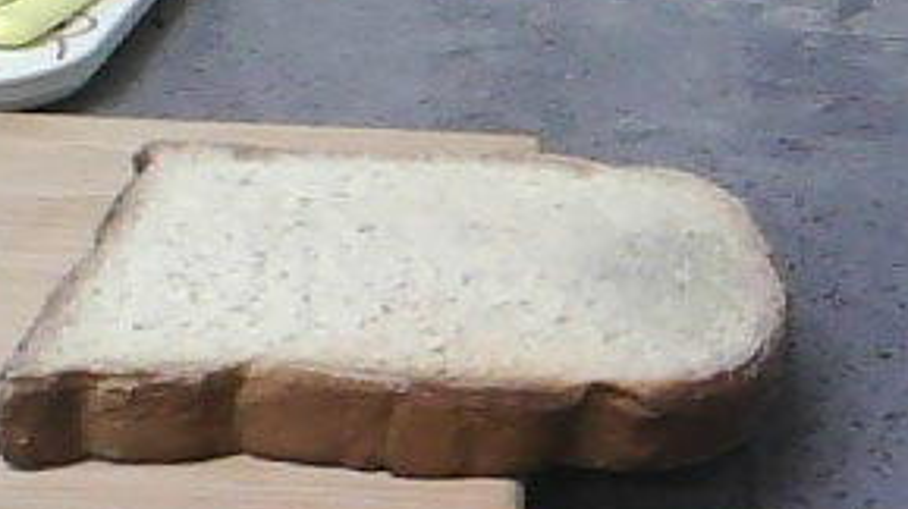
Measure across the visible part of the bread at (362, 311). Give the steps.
Actual span: about 13.6 cm
Endpoints: (44, 304), (782, 321)
Span in pixels = sqrt((782 - 44)^2 + (321 - 304)^2) = 738 px
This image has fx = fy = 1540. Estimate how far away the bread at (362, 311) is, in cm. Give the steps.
Distance from the camera = focal length * actual span / span in pixels = 1540 * 13.6 / 738 = 28.4 cm
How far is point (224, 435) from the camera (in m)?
0.269
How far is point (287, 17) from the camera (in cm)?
57.0
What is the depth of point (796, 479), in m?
0.296
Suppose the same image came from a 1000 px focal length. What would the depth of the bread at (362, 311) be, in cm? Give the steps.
Distance from the camera = focal length * actual span / span in pixels = 1000 * 13.6 / 738 = 18.4 cm
